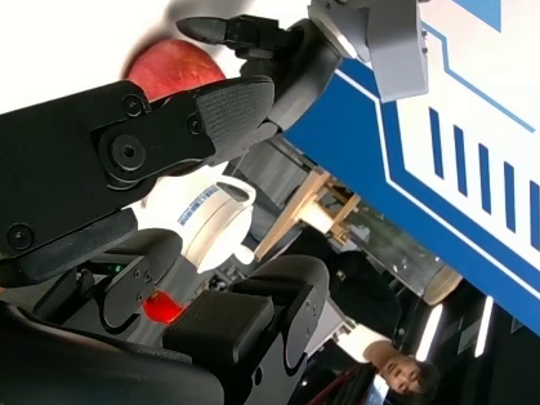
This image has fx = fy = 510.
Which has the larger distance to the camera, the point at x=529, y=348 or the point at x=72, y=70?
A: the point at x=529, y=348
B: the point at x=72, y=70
A: the point at x=529, y=348
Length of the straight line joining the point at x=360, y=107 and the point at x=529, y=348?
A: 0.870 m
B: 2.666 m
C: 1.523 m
B: 2.666 m
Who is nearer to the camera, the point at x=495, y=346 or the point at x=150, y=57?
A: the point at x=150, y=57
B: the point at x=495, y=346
A: the point at x=150, y=57
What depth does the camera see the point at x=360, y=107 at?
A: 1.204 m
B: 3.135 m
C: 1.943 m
A: 1.204 m
